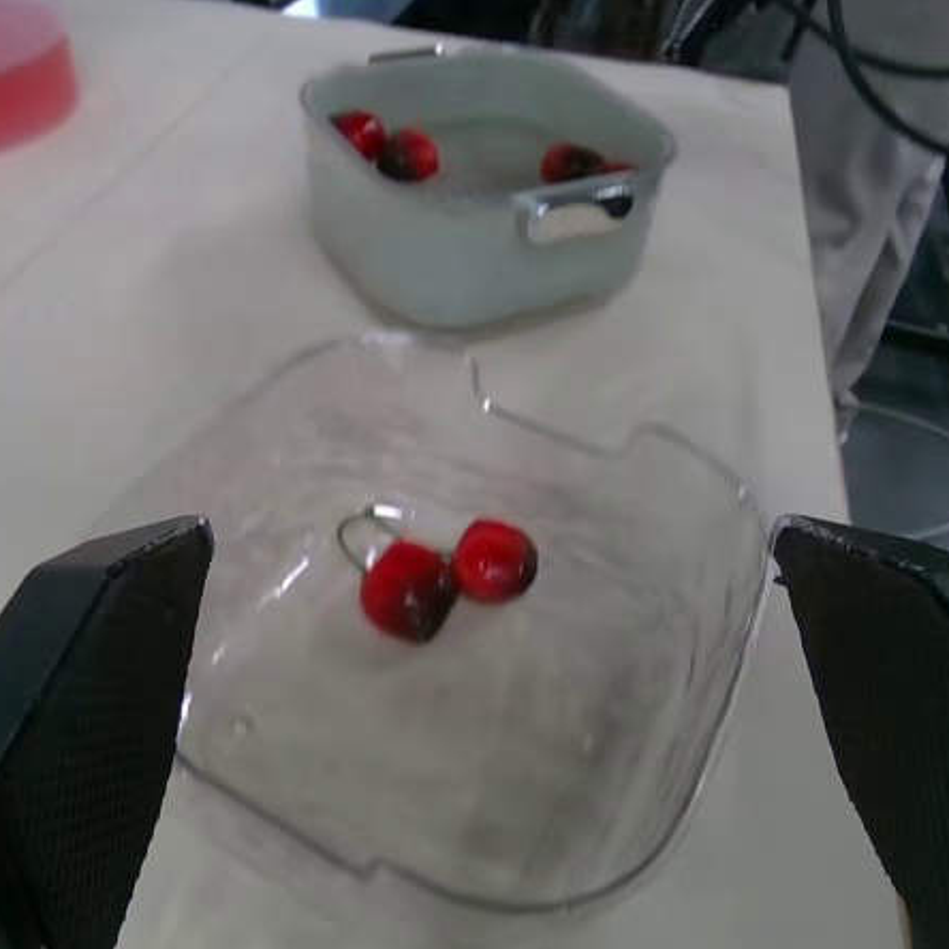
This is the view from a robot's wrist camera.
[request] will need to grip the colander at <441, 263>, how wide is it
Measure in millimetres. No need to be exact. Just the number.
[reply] 166
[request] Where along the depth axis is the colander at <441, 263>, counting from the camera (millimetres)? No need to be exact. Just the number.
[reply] 355
